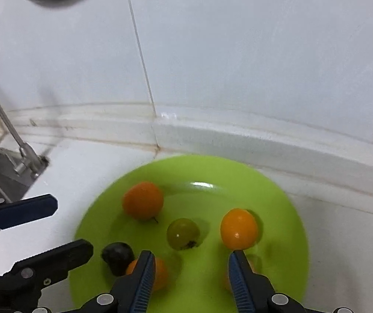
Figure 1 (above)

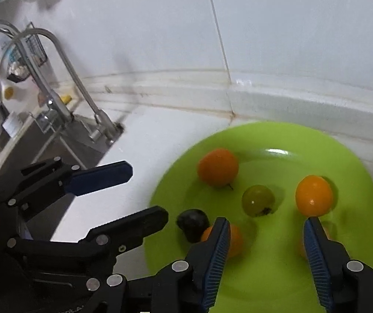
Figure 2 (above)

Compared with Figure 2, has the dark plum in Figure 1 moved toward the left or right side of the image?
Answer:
Left.
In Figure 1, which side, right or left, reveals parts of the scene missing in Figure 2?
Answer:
Right.
